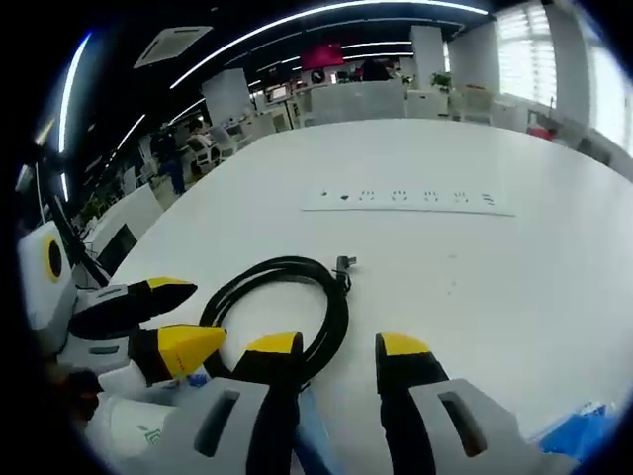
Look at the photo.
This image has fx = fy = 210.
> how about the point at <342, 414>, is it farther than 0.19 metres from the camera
no
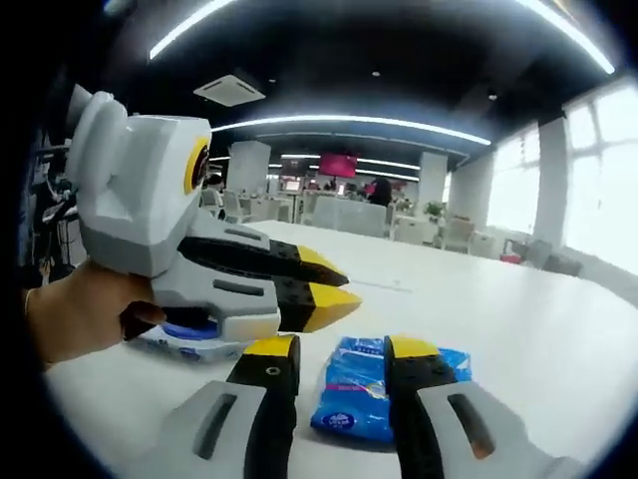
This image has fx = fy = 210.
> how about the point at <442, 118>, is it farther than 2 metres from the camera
yes
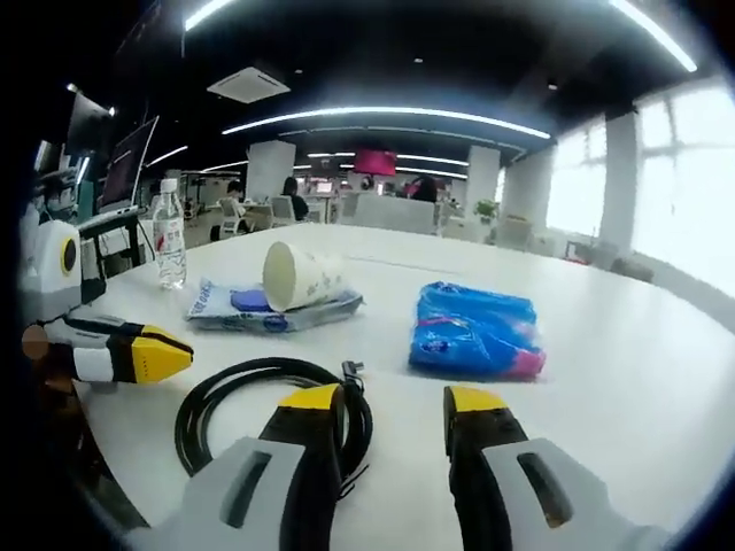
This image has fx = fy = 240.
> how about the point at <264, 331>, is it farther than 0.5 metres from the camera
no
